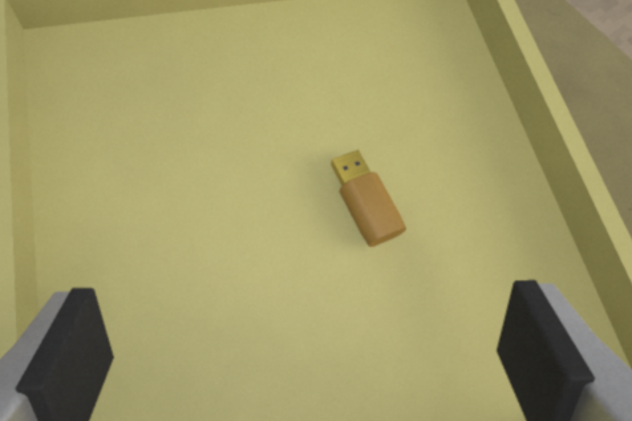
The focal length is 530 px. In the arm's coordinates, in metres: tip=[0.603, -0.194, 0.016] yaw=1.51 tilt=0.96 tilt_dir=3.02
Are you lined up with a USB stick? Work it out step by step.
USB stick: pixel (367, 199)
Going straight down, the gripper lands at: (290, 353)
Gap right in the image ≈ 0.028 m
Gap up in the image ≈ 0.055 m
Image right, in the arm's axes = (cos(yaw), sin(yaw)) = (cos(1.51), sin(1.51)) = (0.061, 0.998)
Image up, in the arm's axes = (-sin(yaw), cos(yaw)) = (-0.998, 0.061)
Move = gap right × image right + gap up × image up = 0.028 × (0.061, 0.998) + 0.055 × (-0.998, 0.061) = (-0.053, 0.031) m
New position = tip + move = (0.603, -0.194) + (-0.053, 0.031) = (0.550, -0.163) m
Distance to move = √((-0.053)² + 0.031²) = 0.061 m
Lined up (within 0.02 m)? 0.061 ≥ 0.02, so no
